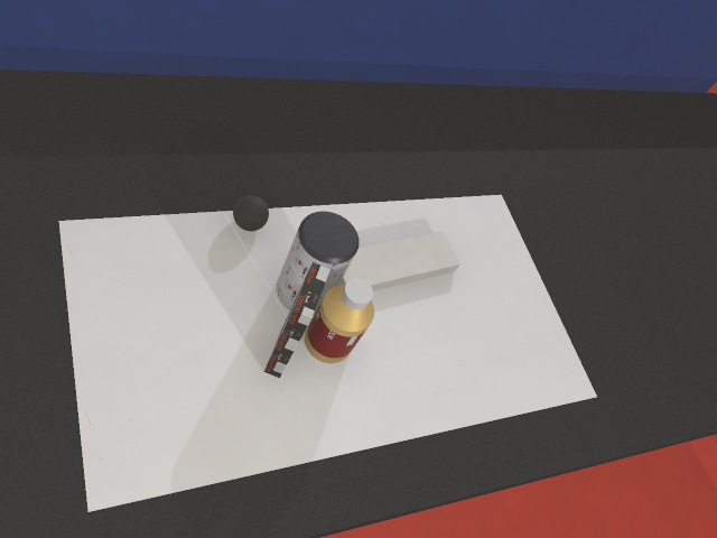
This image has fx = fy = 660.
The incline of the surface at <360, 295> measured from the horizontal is 0 degrees.
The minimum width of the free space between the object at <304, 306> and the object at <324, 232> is 2.3cm.
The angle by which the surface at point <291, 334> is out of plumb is 0 degrees.
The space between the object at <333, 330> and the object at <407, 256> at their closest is 3.3cm.
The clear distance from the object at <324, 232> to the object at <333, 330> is 0.7cm.
